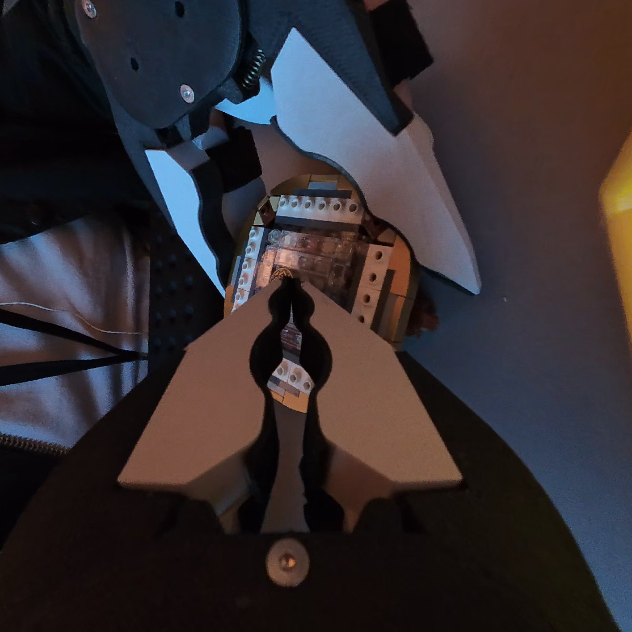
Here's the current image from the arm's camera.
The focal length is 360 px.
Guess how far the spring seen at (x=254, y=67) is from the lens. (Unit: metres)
0.11 metres.
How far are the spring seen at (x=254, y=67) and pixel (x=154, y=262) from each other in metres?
0.22 metres.
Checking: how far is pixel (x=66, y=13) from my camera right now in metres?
0.25 metres.
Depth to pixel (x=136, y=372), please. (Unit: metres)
0.33 metres.
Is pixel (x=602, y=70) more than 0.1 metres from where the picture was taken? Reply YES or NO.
YES.
